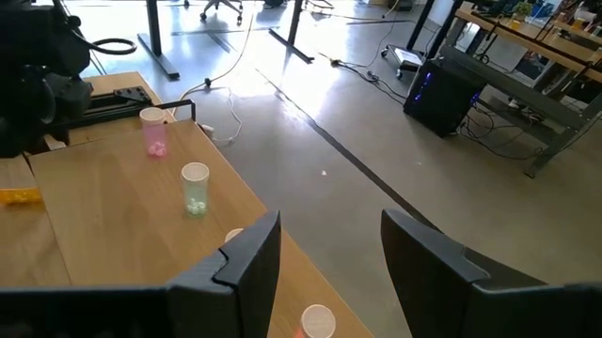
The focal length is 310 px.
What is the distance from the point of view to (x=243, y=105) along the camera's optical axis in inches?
89.13

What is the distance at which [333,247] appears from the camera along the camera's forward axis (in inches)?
61.07

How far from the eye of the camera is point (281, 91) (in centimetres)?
252.4

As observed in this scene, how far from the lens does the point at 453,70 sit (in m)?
2.37

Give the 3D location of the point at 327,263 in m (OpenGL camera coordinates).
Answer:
(0.100, -0.459, -1.477)

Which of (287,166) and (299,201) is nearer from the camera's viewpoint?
(299,201)

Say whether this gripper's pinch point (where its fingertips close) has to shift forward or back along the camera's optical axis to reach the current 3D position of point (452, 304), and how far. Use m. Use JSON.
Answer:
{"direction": "back", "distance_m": 0.044}

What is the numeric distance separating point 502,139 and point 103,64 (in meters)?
3.42

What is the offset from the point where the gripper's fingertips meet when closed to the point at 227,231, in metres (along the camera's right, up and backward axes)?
(-0.099, -0.050, -0.226)

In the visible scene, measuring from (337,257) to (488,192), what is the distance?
1.38 metres

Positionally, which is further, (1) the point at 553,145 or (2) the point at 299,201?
(1) the point at 553,145

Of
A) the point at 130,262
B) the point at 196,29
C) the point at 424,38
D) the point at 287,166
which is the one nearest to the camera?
the point at 130,262

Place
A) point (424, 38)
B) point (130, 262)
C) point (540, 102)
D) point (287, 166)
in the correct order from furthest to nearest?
point (424, 38) > point (540, 102) > point (287, 166) > point (130, 262)

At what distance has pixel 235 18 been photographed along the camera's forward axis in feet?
11.33

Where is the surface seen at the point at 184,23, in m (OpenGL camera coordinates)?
(-1.242, 1.474, -3.062)

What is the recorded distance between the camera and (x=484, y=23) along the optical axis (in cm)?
232.1

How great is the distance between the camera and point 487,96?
2759 millimetres

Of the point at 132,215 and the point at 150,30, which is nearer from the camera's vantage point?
the point at 132,215

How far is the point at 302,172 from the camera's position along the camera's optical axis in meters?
1.90

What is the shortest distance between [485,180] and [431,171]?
46.3 cm

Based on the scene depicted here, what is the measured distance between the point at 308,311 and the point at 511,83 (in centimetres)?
275.0

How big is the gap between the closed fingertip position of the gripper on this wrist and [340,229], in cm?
157.8

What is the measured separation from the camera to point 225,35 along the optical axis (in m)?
3.08

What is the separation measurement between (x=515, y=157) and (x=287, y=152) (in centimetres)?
205.4

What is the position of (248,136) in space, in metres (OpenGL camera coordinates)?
(-0.388, 0.216, -2.027)

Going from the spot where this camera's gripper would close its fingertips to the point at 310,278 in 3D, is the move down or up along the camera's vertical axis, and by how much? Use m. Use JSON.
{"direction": "down", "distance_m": 0.096}

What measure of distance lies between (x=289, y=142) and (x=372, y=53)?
2108 millimetres
